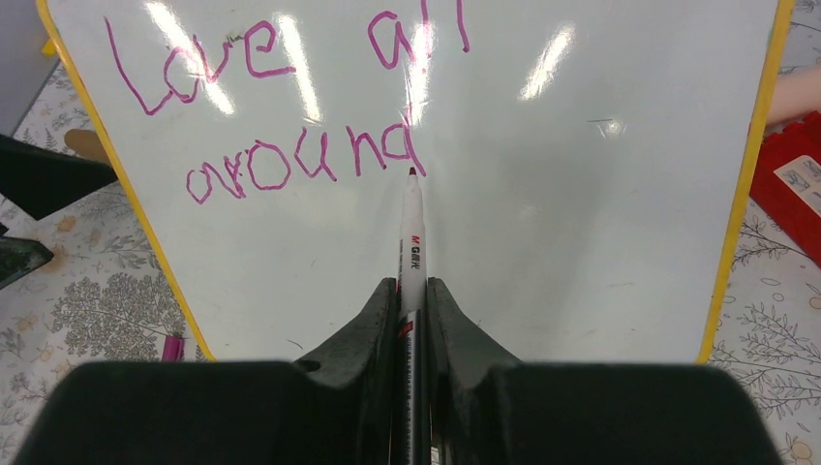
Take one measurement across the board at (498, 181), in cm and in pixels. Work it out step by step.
Actual span ≈ 35.0 cm
Opposite edges: (121, 181), (748, 181)
Span in pixels = 748 - 121 = 627 px
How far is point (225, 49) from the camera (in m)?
0.210
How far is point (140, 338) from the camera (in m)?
0.379
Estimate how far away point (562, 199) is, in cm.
22.0
